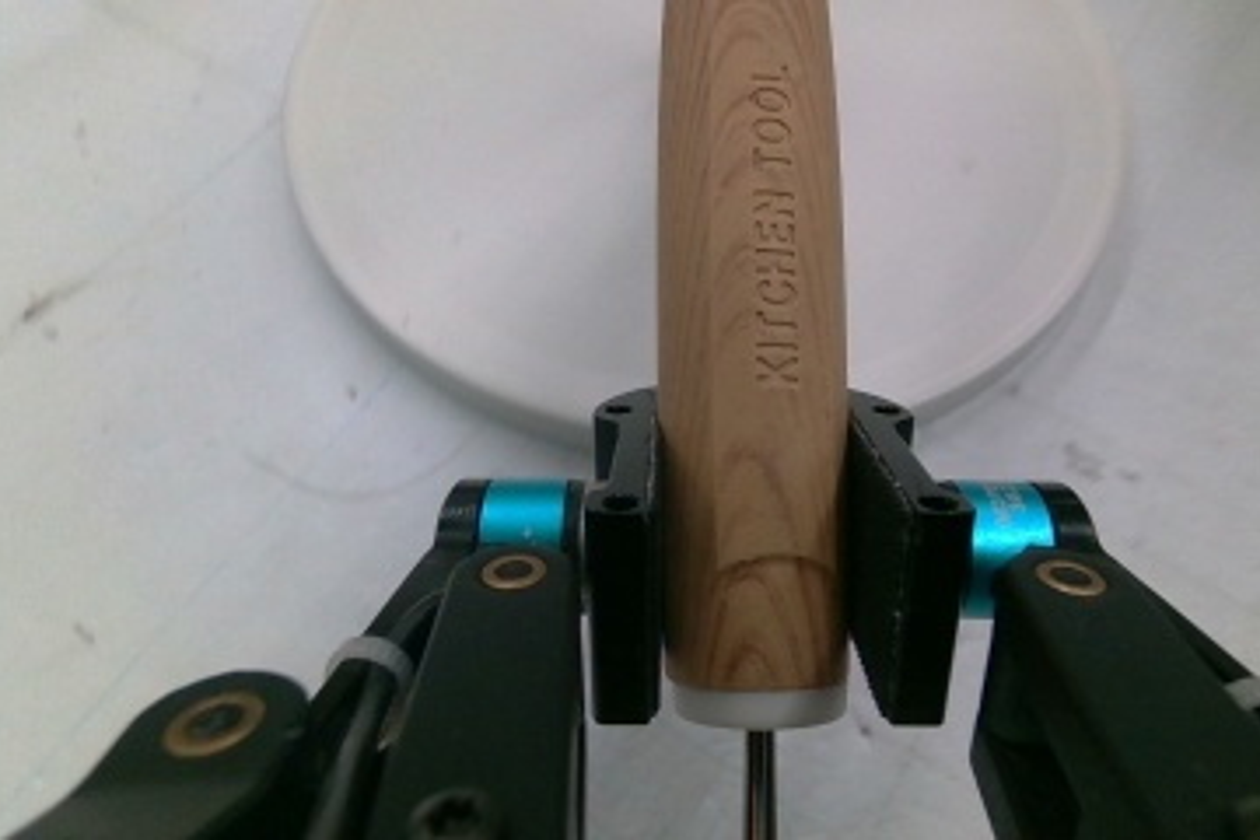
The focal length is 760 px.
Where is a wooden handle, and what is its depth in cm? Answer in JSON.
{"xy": [750, 337], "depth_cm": 7.8}
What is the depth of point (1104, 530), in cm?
15.2
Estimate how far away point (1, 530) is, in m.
0.149
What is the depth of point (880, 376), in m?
0.152
